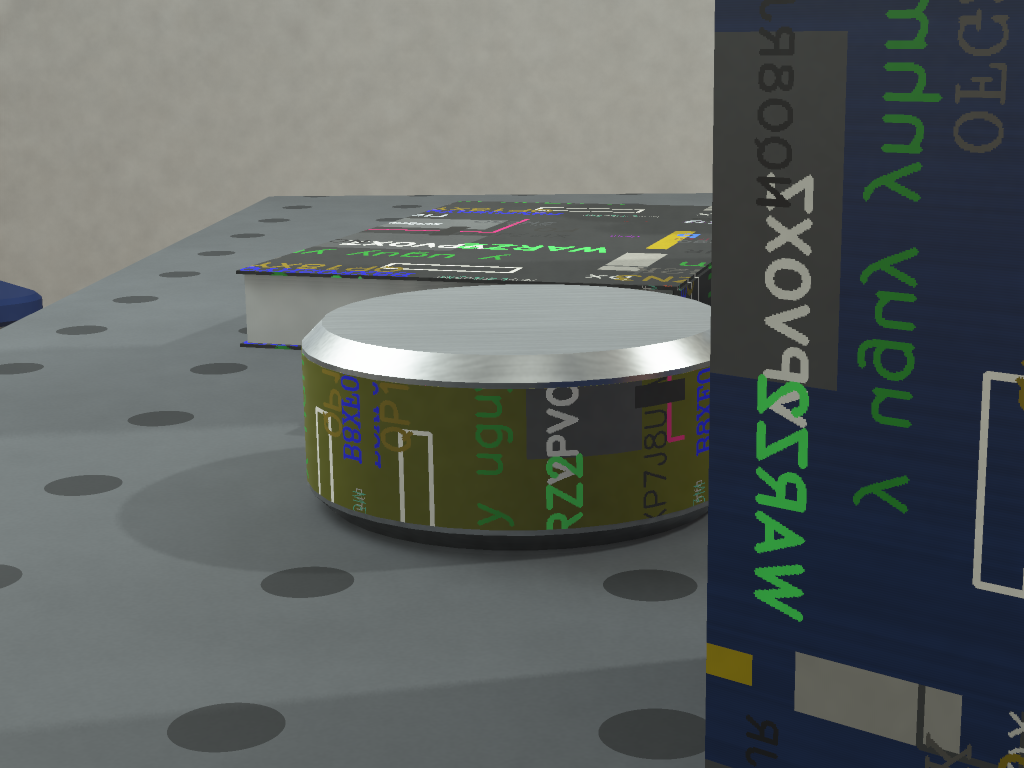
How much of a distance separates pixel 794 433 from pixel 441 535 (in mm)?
118

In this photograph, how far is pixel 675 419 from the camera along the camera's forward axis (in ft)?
0.931

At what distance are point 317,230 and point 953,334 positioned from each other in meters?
0.592

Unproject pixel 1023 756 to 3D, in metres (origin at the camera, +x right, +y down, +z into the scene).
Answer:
(0.052, 0.038, 0.164)

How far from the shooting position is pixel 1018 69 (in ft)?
0.497

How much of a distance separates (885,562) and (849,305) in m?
0.027

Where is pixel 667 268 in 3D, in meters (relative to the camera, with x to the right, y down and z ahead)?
(0.044, -0.033, 0.456)

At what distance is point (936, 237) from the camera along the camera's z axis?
6.29 inches

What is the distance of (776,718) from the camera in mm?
183

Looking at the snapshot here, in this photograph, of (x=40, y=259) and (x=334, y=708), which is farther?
(x=40, y=259)

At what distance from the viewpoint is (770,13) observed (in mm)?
167

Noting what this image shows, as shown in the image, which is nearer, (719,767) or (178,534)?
(719,767)

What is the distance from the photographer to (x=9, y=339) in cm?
48.5

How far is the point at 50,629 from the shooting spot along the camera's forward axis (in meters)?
0.249

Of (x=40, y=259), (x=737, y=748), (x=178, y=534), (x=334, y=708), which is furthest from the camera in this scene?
(x=40, y=259)

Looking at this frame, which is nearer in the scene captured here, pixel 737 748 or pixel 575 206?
pixel 737 748

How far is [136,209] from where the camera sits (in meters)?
4.068

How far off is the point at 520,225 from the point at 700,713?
1.171 feet

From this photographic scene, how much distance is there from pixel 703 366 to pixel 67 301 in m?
0.324

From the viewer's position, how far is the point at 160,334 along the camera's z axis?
0.489 meters

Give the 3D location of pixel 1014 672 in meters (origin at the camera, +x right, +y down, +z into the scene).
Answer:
(0.051, 0.029, 0.163)

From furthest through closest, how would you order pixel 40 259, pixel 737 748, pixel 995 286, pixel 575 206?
pixel 40 259 > pixel 575 206 > pixel 737 748 > pixel 995 286

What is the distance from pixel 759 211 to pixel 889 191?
0.050 feet
